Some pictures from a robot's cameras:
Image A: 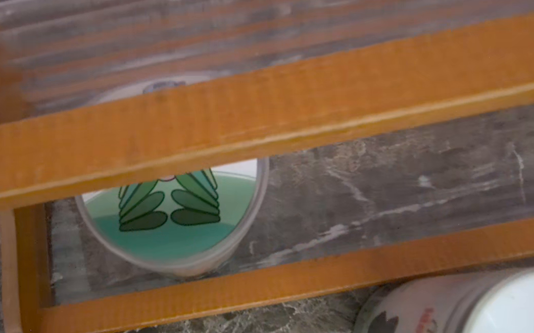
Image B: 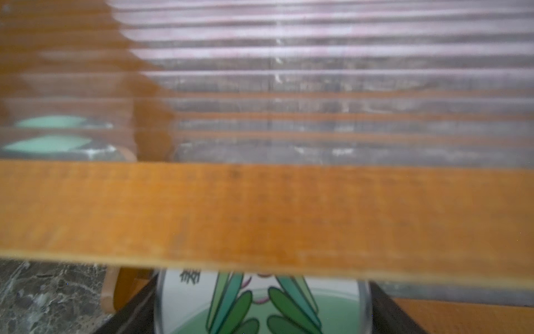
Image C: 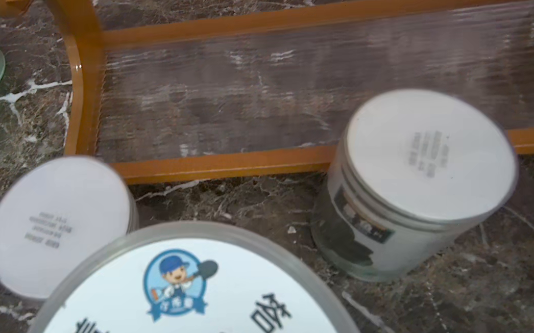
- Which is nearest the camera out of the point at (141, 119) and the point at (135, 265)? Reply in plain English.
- Closer: the point at (135, 265)
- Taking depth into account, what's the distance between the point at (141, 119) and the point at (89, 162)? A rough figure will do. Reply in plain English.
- I'd say 14 centimetres.
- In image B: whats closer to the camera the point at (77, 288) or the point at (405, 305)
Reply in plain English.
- The point at (405, 305), I think.
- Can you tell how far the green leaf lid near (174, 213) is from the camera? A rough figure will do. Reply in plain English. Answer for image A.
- It's 13 centimetres away.
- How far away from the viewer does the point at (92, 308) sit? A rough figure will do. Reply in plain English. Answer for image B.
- Maybe 17 centimetres.
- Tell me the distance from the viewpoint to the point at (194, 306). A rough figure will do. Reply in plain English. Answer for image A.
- 19 centimetres or so.
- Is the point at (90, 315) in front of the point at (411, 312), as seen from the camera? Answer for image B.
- No
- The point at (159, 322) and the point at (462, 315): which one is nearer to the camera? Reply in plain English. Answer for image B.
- The point at (159, 322) is closer to the camera.
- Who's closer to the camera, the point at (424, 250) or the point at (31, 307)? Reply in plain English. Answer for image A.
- The point at (31, 307) is closest.
